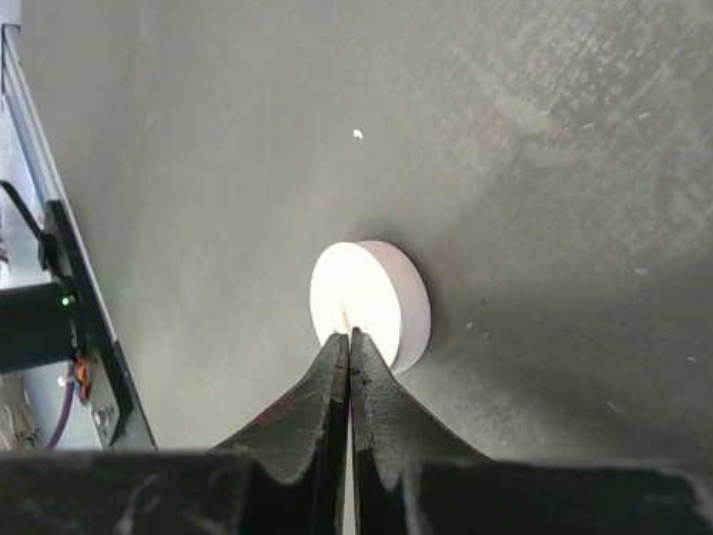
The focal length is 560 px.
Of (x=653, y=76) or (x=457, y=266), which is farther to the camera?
(x=457, y=266)

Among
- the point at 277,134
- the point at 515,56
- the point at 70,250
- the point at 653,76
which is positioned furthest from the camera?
the point at 70,250

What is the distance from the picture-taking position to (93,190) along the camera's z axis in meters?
0.386

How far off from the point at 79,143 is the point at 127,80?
122 mm

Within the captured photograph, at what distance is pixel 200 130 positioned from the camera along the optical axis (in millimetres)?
241

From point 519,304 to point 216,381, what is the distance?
183 mm

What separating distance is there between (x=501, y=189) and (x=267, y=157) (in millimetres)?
102

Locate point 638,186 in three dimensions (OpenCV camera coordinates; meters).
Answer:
(0.052, -0.015, 0.102)

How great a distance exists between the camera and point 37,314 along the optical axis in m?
0.405

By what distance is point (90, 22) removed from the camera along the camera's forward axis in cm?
33.6

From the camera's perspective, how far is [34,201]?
522mm

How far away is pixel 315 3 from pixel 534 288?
0.107 m

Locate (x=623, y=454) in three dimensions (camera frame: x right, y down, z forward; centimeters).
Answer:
(5.4, 3.8, 11.1)

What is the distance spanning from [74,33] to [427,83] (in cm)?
32.1

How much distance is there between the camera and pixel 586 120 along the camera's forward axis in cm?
10.7

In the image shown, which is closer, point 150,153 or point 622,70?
point 622,70

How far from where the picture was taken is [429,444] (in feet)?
0.258

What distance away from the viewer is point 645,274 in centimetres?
10.3

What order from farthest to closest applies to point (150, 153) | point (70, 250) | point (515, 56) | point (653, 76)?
point (70, 250), point (150, 153), point (515, 56), point (653, 76)

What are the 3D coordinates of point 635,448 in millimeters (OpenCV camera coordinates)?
(55, 36, 109)

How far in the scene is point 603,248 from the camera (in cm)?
10.8

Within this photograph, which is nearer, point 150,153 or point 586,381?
point 586,381

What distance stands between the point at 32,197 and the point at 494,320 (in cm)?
52.8
